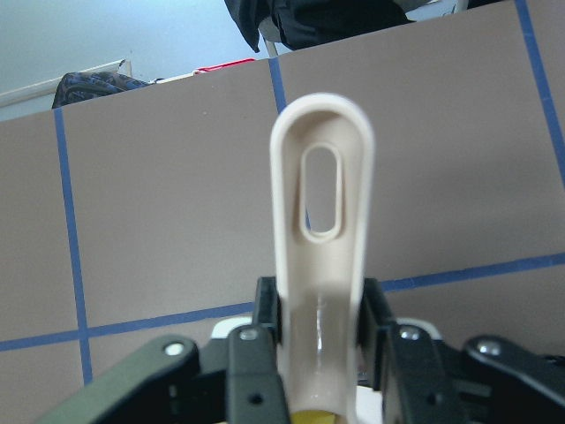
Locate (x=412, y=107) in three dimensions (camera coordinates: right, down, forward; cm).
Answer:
(11.5, -9.5, 37.3)

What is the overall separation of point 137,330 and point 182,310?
0.156 feet

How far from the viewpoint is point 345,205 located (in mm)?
139

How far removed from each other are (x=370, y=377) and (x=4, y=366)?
0.411 meters

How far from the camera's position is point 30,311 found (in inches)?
15.66

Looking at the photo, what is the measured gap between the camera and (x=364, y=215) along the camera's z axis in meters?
0.132

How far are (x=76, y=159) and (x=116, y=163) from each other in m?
0.044

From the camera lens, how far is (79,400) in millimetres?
82

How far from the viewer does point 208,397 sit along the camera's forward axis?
0.341 feet

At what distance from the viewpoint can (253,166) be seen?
38.7cm

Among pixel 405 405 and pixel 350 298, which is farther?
pixel 350 298

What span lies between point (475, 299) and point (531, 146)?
14.2 centimetres

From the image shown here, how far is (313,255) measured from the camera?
0.146 m

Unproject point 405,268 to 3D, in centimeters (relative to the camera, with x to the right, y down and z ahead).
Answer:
(10.3, 5.0, 35.4)

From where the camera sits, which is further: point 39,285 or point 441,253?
point 39,285

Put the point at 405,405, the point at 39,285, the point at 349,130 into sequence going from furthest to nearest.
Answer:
the point at 39,285 > the point at 349,130 > the point at 405,405

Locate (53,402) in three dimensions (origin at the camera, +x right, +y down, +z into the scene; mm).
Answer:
(-218, 179, 381)

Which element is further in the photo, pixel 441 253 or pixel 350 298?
pixel 441 253

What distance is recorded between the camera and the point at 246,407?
0.080 metres

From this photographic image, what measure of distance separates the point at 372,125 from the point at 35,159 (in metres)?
0.343

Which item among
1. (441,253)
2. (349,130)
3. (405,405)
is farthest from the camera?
(441,253)

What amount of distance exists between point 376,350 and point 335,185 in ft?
0.847

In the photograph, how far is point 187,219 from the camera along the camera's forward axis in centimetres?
38.9
